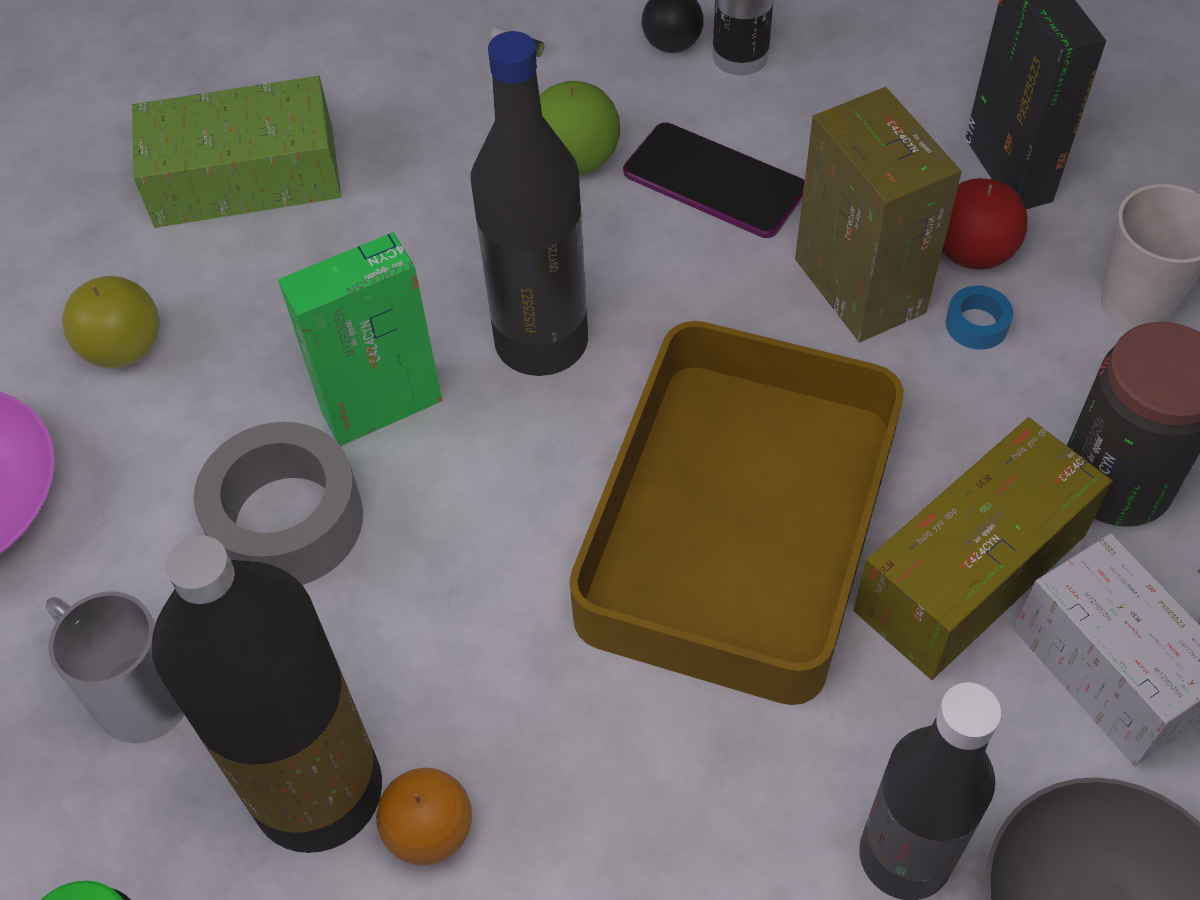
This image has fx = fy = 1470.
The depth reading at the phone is 1264 millimeters.
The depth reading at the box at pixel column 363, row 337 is 1049 millimeters.
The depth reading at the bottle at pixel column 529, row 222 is 1016 millimeters.
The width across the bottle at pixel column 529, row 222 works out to 73 millimeters.
